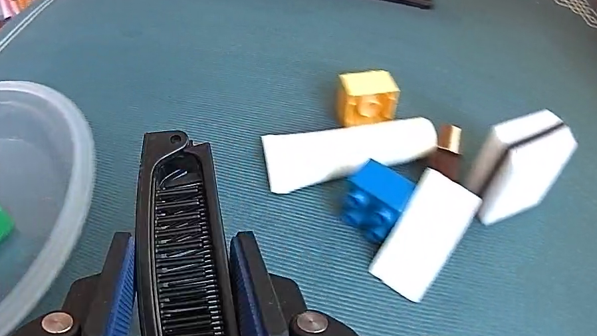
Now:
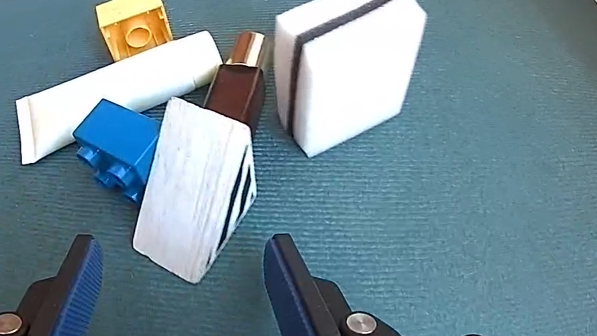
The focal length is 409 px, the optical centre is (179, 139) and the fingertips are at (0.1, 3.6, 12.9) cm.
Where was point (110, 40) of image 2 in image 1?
[350, 107]
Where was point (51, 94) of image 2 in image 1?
[298, 139]
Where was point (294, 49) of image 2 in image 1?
[501, 151]
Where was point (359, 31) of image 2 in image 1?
[541, 148]
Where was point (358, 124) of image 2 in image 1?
[516, 208]
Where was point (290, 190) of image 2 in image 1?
[472, 246]
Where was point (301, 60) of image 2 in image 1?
[506, 161]
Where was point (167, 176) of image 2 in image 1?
[417, 225]
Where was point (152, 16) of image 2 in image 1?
[384, 96]
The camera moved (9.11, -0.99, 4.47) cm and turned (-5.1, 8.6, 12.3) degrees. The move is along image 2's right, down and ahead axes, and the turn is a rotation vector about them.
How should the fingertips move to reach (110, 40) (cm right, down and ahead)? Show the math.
Same point in image 1: (350, 107)
Lens distortion: too large to triangulate
Depth by eye ≈ 19.2 cm
Right of the camera ≈ -3.4 cm
Down from the camera ≈ -4.8 cm
From the fingertips = (right, down, depth) − fingertips = (-3.4, -4.8, 19.2) − (0.1, 3.6, 12.9) = (-3.5, -8.4, 6.3) cm
Would the fingertips close on that exact spot? no
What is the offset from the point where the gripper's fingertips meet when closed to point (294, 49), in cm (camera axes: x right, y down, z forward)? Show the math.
Same point in image 1: (501, 151)
Lens distortion: too large to triangulate
Depth by eye ≈ 12.8 cm
Right of the camera ≈ 3.8 cm
Down from the camera ≈ -2.9 cm
From the fingertips = (right, down, depth) − fingertips = (3.8, -2.9, 12.8) − (0.1, 3.6, 12.9) = (3.7, -6.5, -0.1) cm
Would the fingertips close on that exact spot? no
